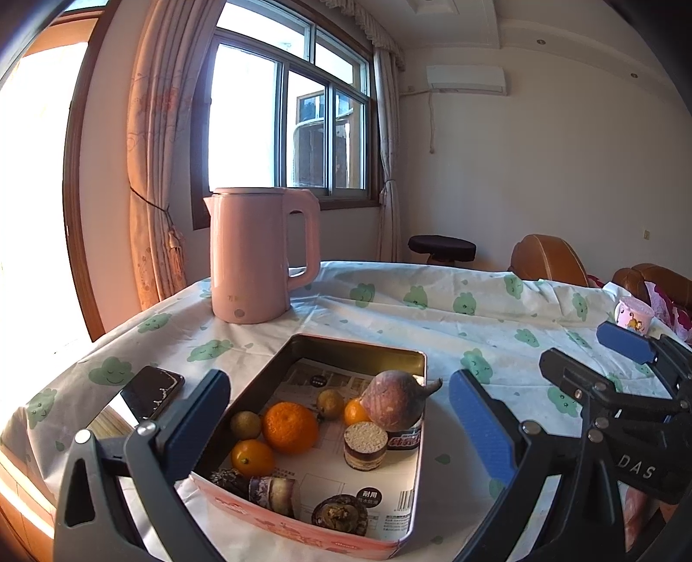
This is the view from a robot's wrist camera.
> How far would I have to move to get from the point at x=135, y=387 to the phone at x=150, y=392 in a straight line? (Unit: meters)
about 0.03m
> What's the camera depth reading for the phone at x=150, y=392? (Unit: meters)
about 0.22m
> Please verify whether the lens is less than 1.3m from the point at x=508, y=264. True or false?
false
